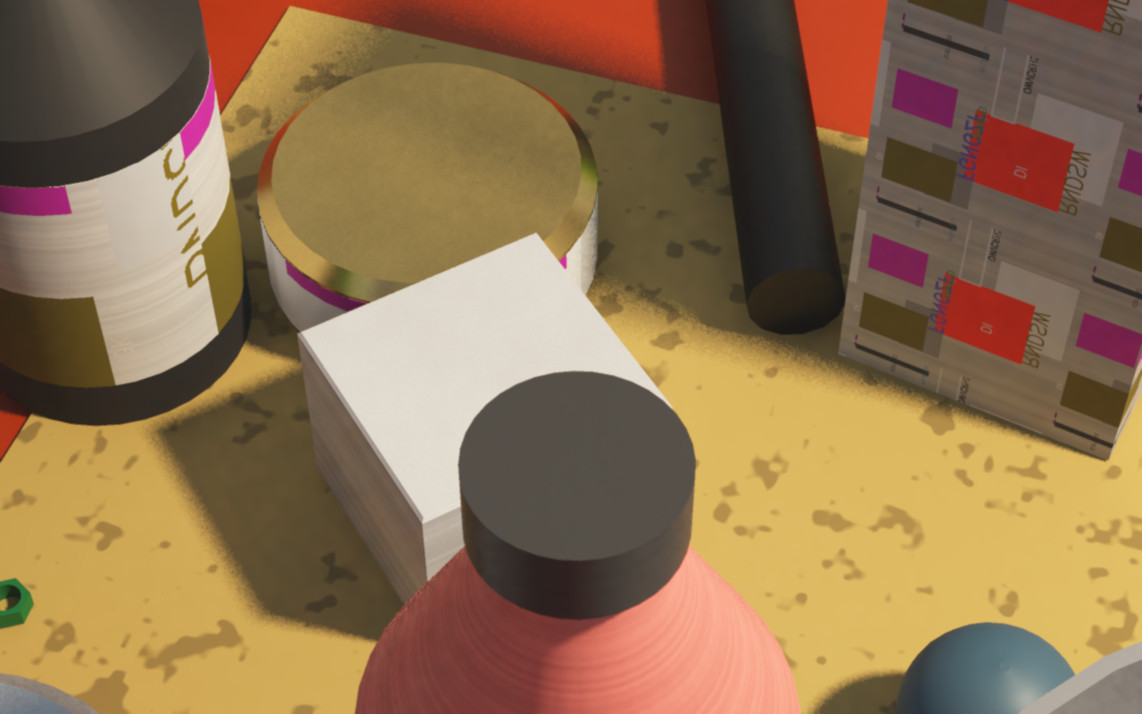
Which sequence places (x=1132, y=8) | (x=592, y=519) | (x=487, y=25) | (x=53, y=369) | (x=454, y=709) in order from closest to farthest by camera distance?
(x=592, y=519) → (x=454, y=709) → (x=1132, y=8) → (x=53, y=369) → (x=487, y=25)

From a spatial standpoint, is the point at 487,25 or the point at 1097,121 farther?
the point at 487,25

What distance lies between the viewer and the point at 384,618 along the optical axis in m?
0.50

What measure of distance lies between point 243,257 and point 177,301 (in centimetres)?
3.5

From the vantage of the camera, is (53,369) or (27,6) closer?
(27,6)

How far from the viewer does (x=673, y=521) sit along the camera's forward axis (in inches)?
10.66

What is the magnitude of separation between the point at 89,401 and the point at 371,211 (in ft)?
0.27

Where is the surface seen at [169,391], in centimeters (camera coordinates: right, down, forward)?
(-9.8, 0.8, 53.6)

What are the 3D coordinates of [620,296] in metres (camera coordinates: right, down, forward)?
(0.013, -0.015, 0.565)

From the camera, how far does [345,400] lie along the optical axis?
1.568 ft

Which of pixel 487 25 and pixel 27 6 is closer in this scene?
pixel 27 6

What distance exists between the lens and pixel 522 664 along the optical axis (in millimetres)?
288

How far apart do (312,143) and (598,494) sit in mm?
295

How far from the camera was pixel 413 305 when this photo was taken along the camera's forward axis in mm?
495

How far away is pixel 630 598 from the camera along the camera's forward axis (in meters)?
0.28

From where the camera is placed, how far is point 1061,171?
18.62 inches

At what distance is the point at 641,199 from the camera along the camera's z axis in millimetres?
588

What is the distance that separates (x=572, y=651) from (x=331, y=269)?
0.25 m

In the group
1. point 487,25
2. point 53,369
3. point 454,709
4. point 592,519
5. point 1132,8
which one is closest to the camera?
point 592,519

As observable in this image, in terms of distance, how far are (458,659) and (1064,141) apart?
0.23 metres

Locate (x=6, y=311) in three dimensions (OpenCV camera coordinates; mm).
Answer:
(-131, -11, 511)

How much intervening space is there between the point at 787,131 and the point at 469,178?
86 millimetres

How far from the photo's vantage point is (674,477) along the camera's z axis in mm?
275
